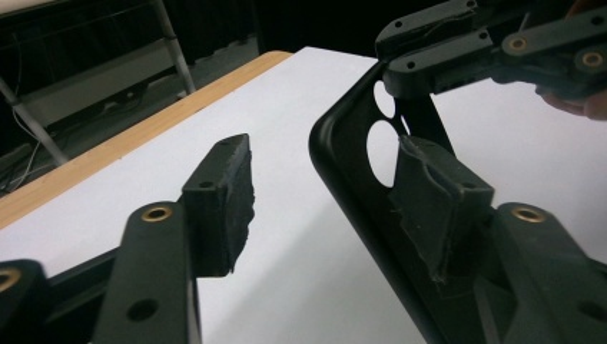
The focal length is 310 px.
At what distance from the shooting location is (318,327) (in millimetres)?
216

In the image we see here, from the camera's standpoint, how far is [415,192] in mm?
91

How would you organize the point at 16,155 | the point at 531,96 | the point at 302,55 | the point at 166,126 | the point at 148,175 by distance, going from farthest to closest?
the point at 16,155 > the point at 302,55 > the point at 166,126 > the point at 531,96 > the point at 148,175

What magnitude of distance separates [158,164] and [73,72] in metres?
1.704

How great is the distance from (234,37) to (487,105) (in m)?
2.366

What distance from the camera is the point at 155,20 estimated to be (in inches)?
72.03

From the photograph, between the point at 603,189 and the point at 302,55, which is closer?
the point at 603,189

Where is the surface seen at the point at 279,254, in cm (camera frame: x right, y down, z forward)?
(-1.9, 7.1, 26.5)

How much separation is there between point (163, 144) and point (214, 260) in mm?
366

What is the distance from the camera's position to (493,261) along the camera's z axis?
0.071m

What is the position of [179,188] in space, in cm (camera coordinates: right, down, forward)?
(-13.4, 1.9, 34.0)

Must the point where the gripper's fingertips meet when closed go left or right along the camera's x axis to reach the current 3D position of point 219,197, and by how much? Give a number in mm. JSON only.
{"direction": "left", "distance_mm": 32}

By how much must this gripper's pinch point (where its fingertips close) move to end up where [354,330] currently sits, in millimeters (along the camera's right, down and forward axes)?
(25, 103, 100)

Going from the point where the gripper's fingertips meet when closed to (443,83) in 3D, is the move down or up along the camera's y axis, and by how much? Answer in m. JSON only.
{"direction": "up", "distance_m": 0.043}

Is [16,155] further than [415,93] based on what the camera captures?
Yes

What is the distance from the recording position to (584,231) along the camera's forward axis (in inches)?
9.88

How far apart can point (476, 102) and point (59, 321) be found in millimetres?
465

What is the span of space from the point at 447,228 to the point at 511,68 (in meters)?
0.082

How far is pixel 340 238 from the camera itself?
0.887 ft

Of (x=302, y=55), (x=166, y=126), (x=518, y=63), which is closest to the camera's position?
(x=518, y=63)

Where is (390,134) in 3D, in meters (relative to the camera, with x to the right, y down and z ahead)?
(0.108, -0.046, 0.378)

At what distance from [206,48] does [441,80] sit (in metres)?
2.445

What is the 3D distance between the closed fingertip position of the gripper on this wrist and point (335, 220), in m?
0.179

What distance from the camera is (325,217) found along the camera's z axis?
290 mm

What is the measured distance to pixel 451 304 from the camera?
106 millimetres

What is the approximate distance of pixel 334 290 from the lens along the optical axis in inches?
9.28

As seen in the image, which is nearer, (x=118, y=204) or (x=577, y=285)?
(x=577, y=285)
